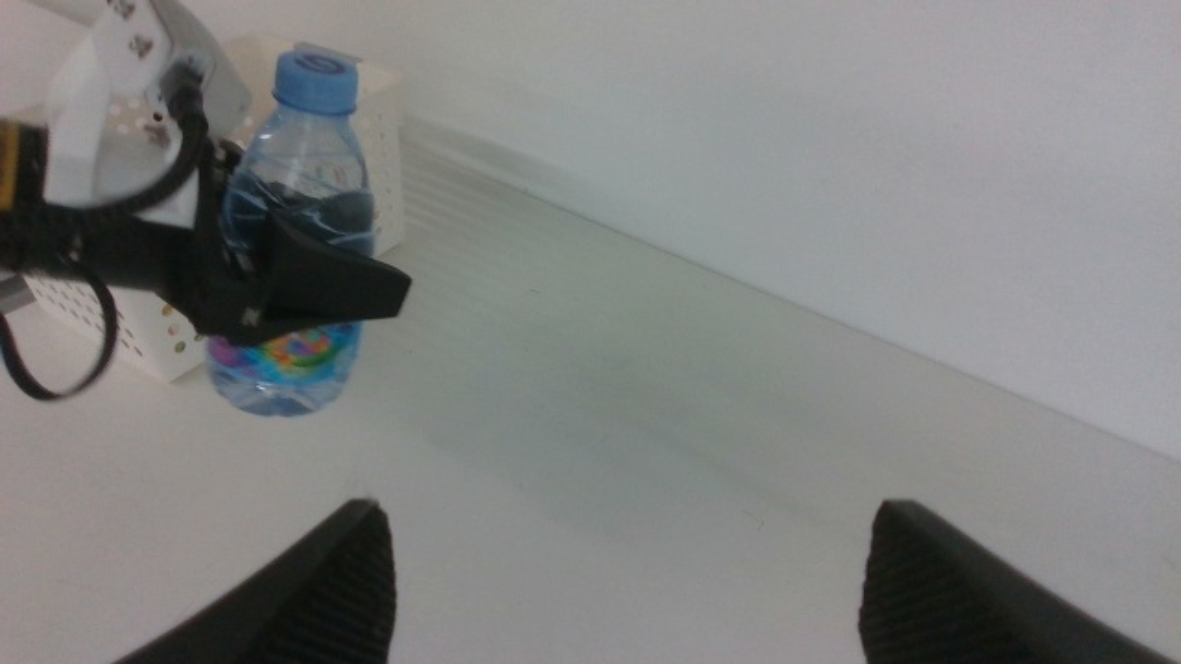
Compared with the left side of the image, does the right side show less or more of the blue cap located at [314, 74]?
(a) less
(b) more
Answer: (a)
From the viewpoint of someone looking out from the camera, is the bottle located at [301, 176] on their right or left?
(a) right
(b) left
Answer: (b)
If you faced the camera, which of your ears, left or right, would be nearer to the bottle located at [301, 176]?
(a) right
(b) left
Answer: (a)
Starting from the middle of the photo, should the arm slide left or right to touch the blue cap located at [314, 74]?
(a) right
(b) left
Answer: (b)
